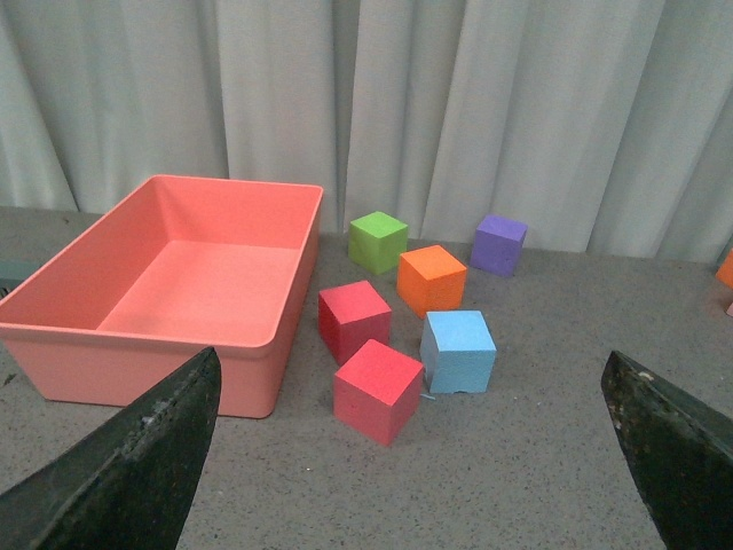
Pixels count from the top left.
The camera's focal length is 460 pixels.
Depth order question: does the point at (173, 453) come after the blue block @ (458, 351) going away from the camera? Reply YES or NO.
NO

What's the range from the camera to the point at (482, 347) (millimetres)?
436 mm

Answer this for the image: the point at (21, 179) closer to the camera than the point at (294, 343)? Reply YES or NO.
NO

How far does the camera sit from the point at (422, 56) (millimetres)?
609 mm

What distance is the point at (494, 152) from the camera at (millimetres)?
647 mm

